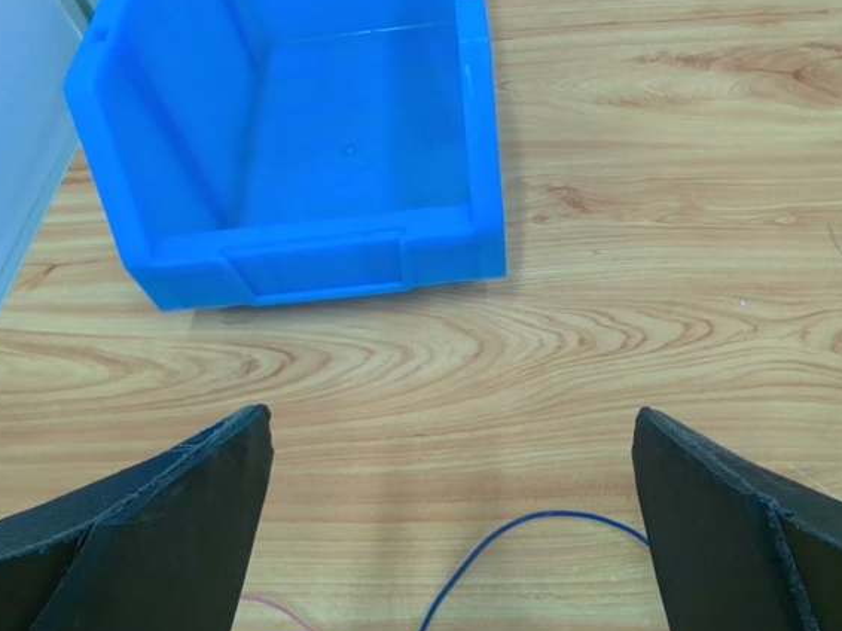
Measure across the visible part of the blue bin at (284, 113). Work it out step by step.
True size ~ 15.1 cm
Edges: (85, 149), (495, 129)
Size in pixels = sqrt((495 - 85)**2 + (149 - 129)**2) = 410 px
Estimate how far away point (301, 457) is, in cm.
26.5
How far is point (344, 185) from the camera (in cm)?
34.1
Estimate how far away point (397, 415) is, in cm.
27.1
